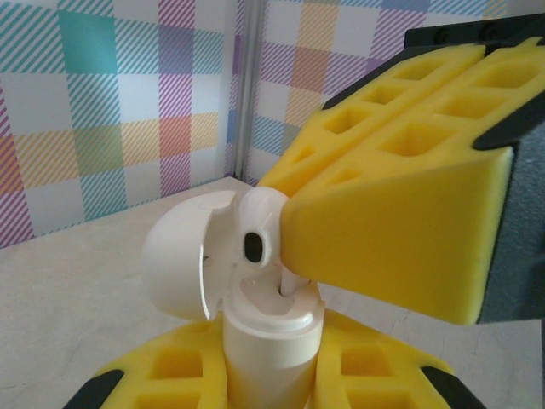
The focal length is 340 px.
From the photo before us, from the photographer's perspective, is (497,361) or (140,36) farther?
(140,36)

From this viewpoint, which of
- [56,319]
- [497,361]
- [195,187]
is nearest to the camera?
[56,319]

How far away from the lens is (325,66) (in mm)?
736

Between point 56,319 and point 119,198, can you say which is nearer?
point 56,319

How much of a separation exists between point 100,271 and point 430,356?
20.59 inches

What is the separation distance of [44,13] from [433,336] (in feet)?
2.372

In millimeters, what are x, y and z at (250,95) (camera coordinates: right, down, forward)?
(-43, -283, 855)

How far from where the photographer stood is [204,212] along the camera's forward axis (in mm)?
62

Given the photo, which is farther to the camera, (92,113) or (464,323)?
(92,113)

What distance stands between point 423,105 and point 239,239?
4.5 cm

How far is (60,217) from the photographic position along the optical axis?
59.4cm

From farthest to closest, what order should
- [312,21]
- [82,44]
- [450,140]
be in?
[312,21]
[82,44]
[450,140]

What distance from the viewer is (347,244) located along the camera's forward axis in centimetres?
5.9

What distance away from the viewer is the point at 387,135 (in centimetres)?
6.3

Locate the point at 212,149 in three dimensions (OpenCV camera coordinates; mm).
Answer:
(-142, -144, 859)

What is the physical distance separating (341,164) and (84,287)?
0.500 metres

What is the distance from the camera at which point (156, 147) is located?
714 mm

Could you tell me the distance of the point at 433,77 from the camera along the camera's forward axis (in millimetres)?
74

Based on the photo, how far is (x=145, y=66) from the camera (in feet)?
2.057

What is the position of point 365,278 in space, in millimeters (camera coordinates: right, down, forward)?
(18, 13, 61)

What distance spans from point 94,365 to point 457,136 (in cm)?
42.3

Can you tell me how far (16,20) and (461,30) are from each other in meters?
0.573

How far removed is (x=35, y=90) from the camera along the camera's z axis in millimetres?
498
